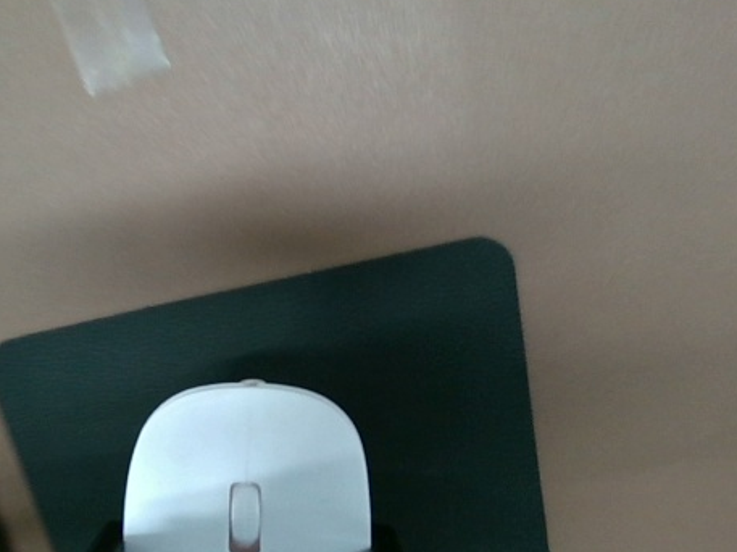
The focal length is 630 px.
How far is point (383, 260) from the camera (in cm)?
18.2
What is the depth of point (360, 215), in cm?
17.9
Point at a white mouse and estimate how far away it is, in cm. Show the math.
Location: (247, 512)
Edge pixels: (124, 539), (370, 539)
Size in pixels = 370 − 124 = 246 px
Actual size ≈ 5.7 cm
Distance = focal length × actual size ÷ size in pixels = 630 × 5.7 ÷ 246 = 14.6 cm
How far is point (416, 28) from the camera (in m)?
0.17
